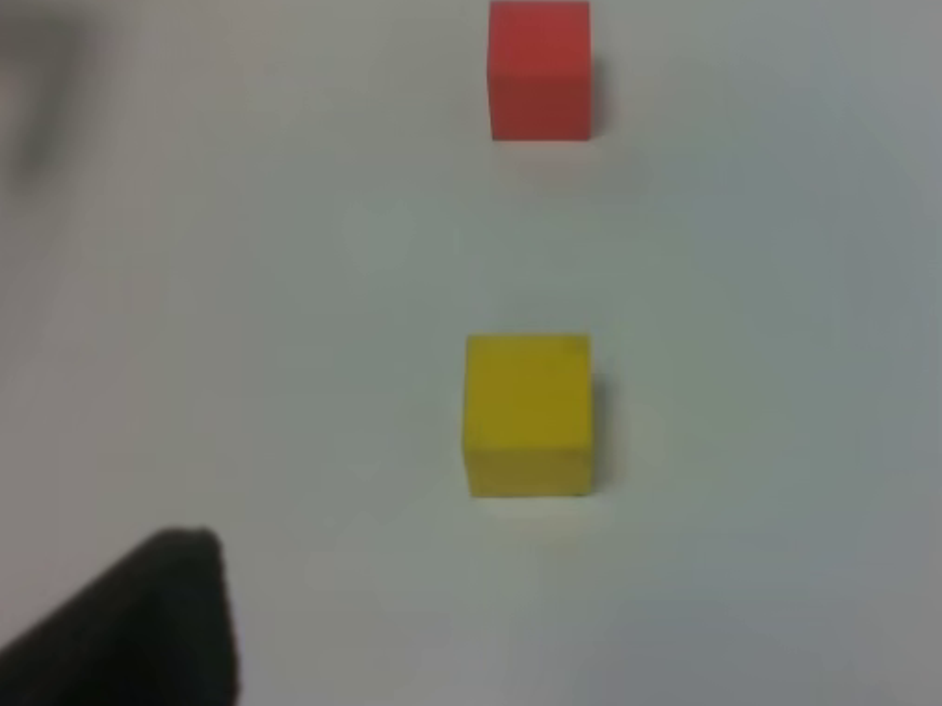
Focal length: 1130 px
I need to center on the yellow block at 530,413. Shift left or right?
From what I can see, left.
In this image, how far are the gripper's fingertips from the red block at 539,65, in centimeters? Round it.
The red block at 539,65 is 33 cm away.
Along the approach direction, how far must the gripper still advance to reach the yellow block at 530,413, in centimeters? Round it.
21 cm from the fingertips.
